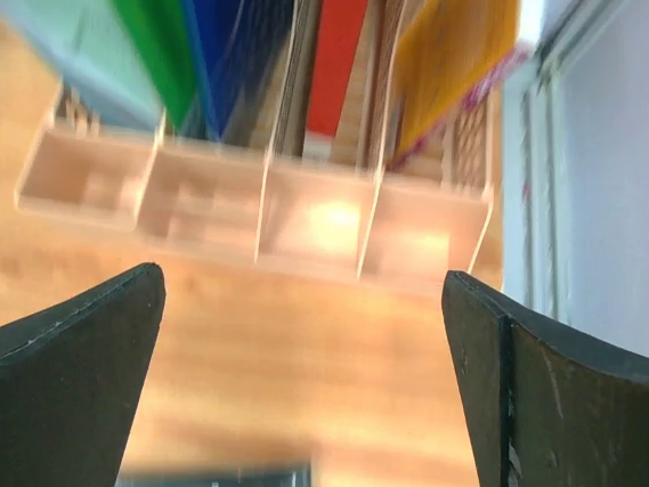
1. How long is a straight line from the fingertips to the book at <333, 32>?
That's about 6.0 inches.
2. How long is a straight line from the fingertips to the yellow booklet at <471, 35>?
That's about 9.8 inches.
